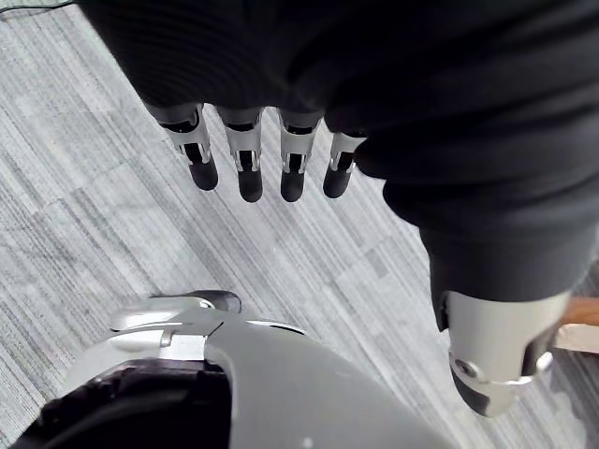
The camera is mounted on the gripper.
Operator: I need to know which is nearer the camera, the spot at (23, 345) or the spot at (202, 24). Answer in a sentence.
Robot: Between the spot at (23, 345) and the spot at (202, 24), the one closer to the camera is the spot at (202, 24).
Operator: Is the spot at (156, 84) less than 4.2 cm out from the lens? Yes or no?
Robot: No
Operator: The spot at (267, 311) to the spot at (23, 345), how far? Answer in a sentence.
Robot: The vector from the spot at (267, 311) to the spot at (23, 345) has a length of 41.9 cm.
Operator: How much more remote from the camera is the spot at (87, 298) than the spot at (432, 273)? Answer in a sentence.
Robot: Relative to the camera, the spot at (87, 298) is deeper than the spot at (432, 273) by 42.4 cm.
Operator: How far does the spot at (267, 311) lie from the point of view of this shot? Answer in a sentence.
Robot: The estimated depth of the spot at (267, 311) from the camera is 58.7 cm.
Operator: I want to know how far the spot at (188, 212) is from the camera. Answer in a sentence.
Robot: From the lens, the spot at (188, 212) is about 55.0 cm away.
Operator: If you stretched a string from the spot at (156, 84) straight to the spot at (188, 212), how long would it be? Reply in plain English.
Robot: Straight-line distance, the spot at (156, 84) to the spot at (188, 212): 50.5 cm.
